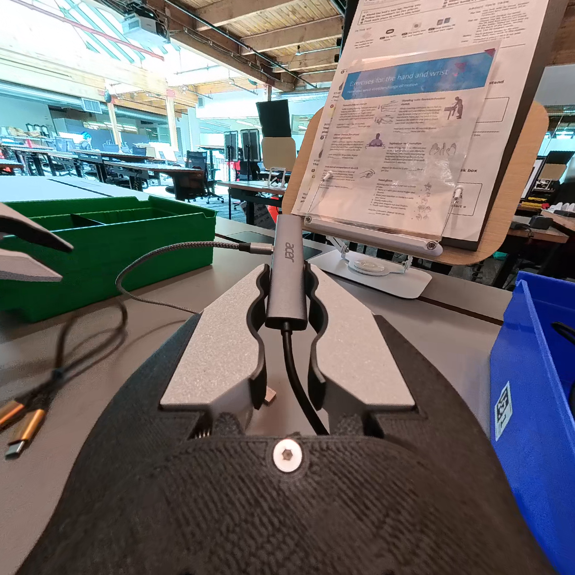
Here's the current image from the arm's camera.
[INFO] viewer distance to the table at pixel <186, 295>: 359 millimetres
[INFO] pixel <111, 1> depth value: 3853 millimetres
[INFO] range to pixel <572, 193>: 1662 millimetres
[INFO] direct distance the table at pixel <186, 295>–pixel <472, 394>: 365 millimetres
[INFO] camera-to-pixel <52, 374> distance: 217 millimetres
